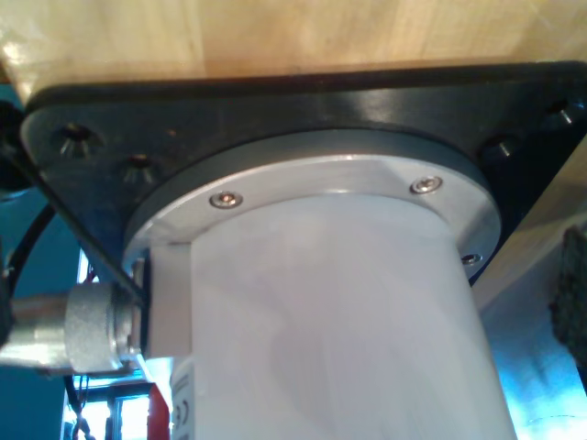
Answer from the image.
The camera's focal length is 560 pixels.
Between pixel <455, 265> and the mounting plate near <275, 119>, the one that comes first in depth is the mounting plate near <275, 119>.
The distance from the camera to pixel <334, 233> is 0.144 meters.
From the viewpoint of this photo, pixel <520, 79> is 0.139 meters away.
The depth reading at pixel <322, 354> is 0.140 meters.
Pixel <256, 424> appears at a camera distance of 0.134 meters.
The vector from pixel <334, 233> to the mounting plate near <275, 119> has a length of 0.033 meters.
